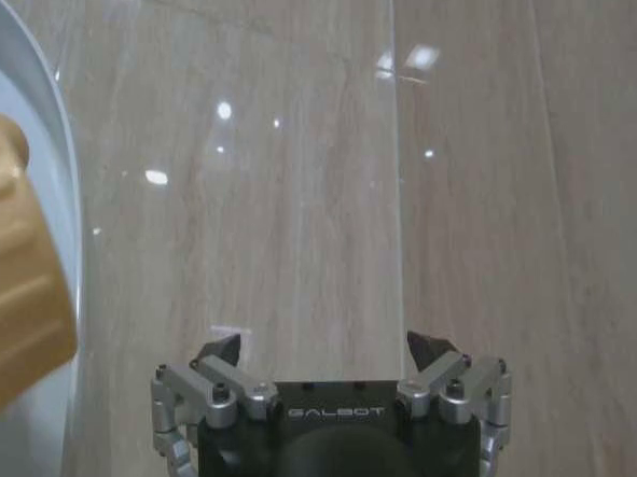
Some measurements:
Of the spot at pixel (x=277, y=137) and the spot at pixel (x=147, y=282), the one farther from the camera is the spot at pixel (x=277, y=137).
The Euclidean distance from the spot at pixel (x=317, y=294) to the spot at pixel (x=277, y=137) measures 8 inches.
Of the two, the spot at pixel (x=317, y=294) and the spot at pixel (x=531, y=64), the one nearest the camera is the spot at pixel (x=531, y=64).
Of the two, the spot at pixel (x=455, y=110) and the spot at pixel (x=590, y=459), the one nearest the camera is the spot at pixel (x=590, y=459).
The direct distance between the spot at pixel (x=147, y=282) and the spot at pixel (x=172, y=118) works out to 7 inches.
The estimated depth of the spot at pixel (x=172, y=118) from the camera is 19 inches.
